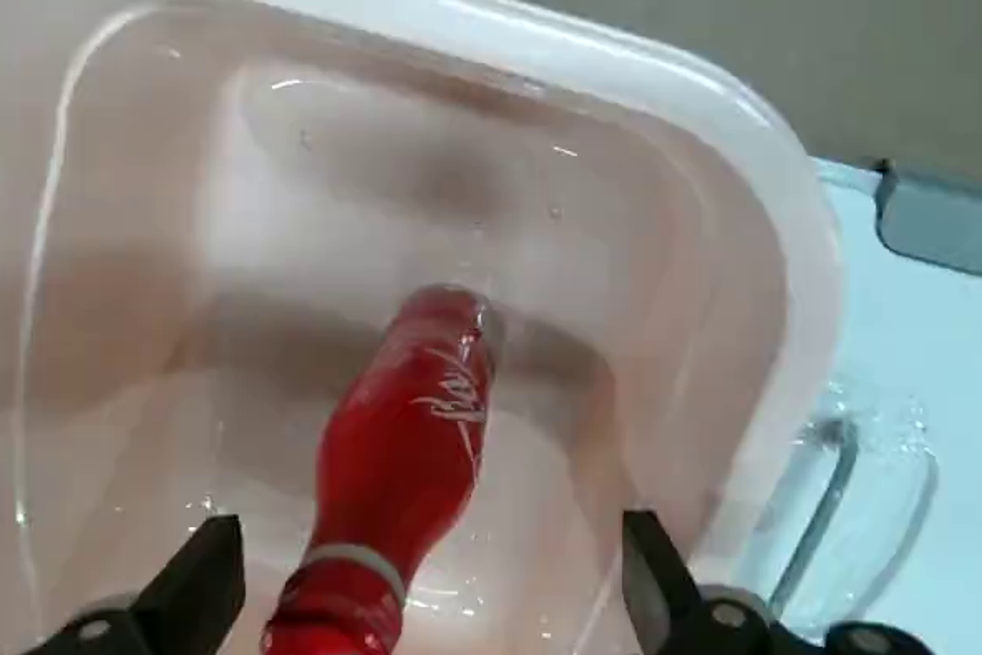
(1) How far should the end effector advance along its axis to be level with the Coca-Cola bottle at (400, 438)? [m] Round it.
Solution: 0.03 meters.
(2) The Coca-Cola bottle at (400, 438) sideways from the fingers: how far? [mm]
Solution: Left 13 millimeters.
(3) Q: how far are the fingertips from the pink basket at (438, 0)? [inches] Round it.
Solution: 5 inches.
